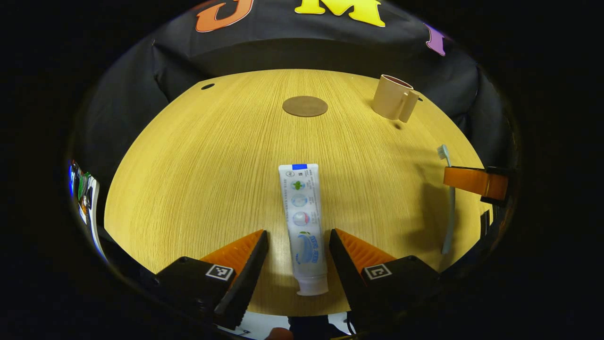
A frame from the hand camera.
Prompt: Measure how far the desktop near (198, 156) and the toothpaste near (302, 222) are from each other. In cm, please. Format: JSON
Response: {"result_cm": 17.1}

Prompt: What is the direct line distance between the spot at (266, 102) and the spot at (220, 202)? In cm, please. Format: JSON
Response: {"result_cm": 22.0}

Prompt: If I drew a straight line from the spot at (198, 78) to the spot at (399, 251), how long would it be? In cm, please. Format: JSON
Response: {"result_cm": 80.4}

